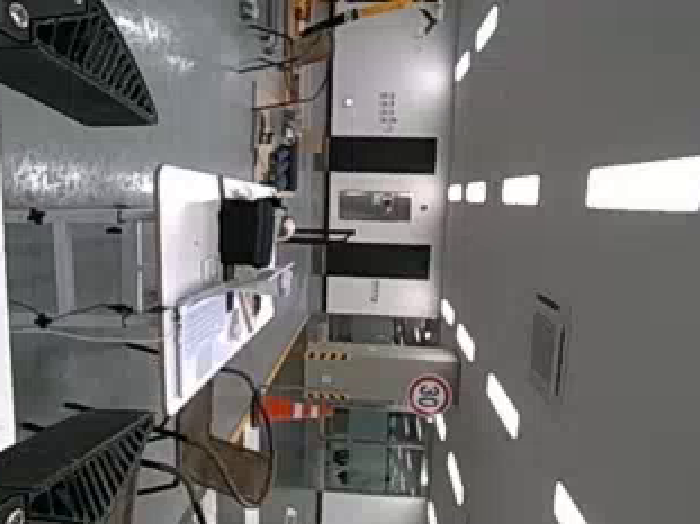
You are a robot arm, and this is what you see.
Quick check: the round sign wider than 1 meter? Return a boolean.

False

